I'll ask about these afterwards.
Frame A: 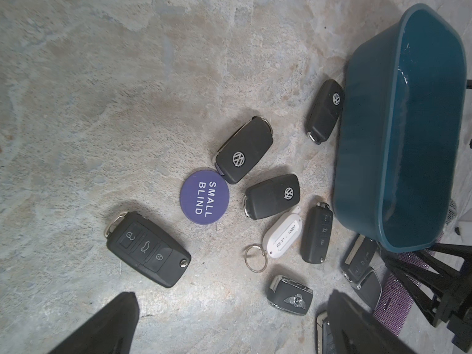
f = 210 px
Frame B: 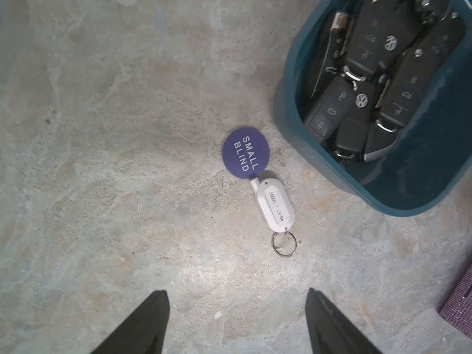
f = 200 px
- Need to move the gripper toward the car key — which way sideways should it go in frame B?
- Right
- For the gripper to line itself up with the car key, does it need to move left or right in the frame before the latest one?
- Left
